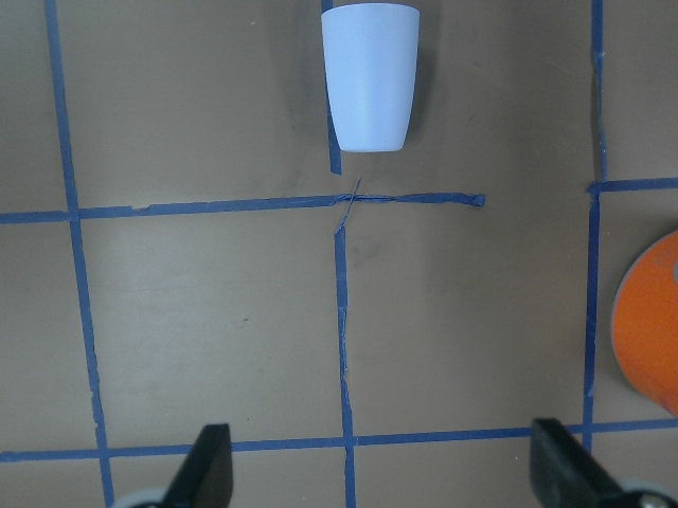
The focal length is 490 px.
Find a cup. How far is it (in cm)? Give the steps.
Pixel: (371, 73)
Endpoints: (327, 79), (414, 75)
Size in pixels = √((414 - 327)² + (79 - 75)²) = 87 px
Real size ≈ 7.0 cm
Distance from the camera = focal length · real size / size in pixels = 490 · 7.0 / 87 = 39.4 cm
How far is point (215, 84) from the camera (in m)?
0.44
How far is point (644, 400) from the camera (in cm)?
48.4
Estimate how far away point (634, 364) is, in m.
0.43
